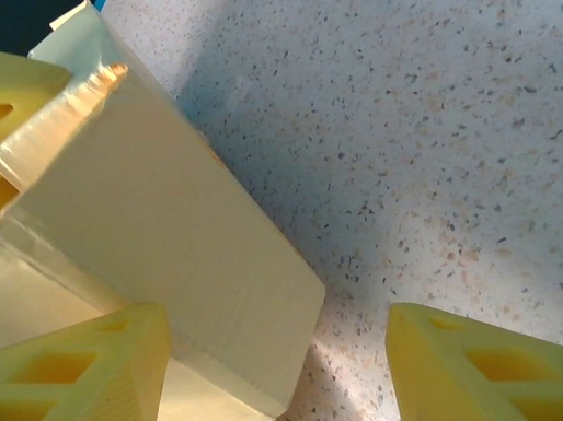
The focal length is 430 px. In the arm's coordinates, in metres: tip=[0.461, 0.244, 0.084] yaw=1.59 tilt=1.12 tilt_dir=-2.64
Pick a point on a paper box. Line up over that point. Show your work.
Paper box: at (128, 214)
Spot straight below the gripper: (430, 340)
Gap right in the picture ≈ -0.016 m
Gap up in the picture ≈ 0.021 m
Picture right, in the arm's axes = (cos(yaw), sin(yaw)) = (cos(1.59), sin(1.59)) = (-0.019, 1.000)
Picture up, in the arm's axes = (-sin(yaw), cos(yaw)) = (-1.000, -0.019)
Move = gap right × picture right + gap up × picture up = -0.016 × (-0.019, 1.000) + 0.021 × (-1.000, -0.019) = (-0.021, -0.016) m
Goal = tip + move = (0.461, 0.244) + (-0.021, -0.016) = (0.440, 0.228) m
Distance to move = √((-0.021)² + (-0.016)²) = 0.026 m
Lined up to begin with (within 0.02 m)? 0.026 ≥ 0.02, so no
